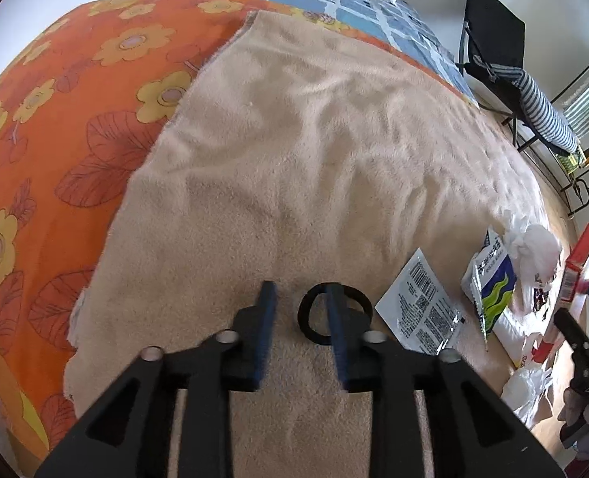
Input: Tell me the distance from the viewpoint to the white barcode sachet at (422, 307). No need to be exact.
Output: 15 cm
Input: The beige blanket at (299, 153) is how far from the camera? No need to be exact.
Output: 16 cm
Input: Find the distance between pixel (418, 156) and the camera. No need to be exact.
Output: 20 cm
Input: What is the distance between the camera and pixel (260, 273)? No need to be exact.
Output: 13 cm
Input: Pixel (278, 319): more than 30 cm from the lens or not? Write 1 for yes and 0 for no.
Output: 0
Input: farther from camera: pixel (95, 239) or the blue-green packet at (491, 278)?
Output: The blue-green packet at (491, 278)
